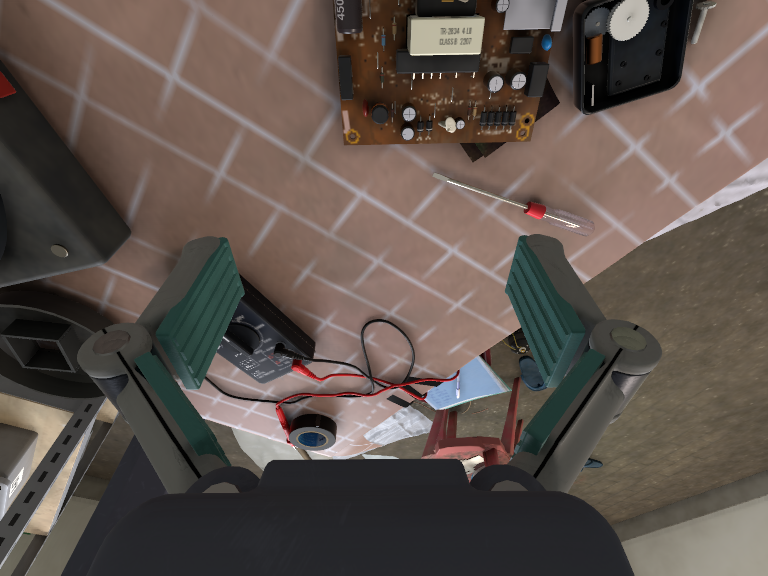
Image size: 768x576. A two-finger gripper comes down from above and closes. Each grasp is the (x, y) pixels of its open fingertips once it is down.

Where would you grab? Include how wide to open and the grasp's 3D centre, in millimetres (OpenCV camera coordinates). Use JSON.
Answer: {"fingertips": [[295, 412], [344, 434]], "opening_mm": 75, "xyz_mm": [-79, 169, 478]}

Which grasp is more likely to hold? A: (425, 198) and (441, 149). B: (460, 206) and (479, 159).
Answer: B

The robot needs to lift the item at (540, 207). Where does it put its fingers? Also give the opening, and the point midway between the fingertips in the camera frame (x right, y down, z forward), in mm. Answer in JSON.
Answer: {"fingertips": [[478, 205], [496, 175]], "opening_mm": 26, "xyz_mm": [76, -71, 282]}

